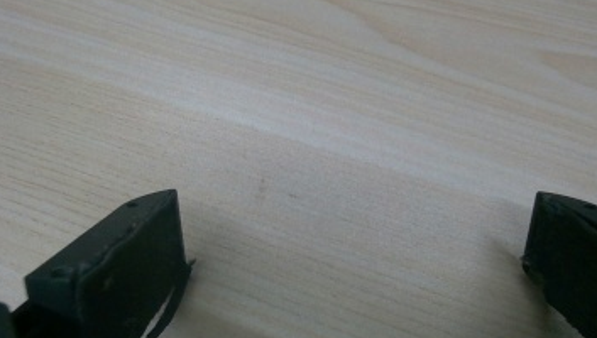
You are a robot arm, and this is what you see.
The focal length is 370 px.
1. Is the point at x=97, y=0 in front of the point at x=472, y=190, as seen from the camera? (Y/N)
N
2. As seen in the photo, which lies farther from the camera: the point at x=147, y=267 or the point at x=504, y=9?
As for the point at x=147, y=267 and the point at x=504, y=9, the farther away is the point at x=504, y=9.
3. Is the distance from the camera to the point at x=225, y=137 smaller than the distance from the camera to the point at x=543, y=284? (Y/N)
N
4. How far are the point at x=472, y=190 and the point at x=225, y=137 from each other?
The actual distance between the point at x=472, y=190 and the point at x=225, y=137 is close to 3.8 inches.
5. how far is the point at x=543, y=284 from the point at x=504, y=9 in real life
As the crow flies, the point at x=504, y=9 to the point at x=543, y=284 is 5.6 inches.
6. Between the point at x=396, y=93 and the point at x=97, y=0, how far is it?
The segment joining the point at x=97, y=0 and the point at x=396, y=93 has a length of 6.0 inches.
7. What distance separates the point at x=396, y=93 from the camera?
From where the picture was taken, the point at x=396, y=93 is about 6.0 inches away.
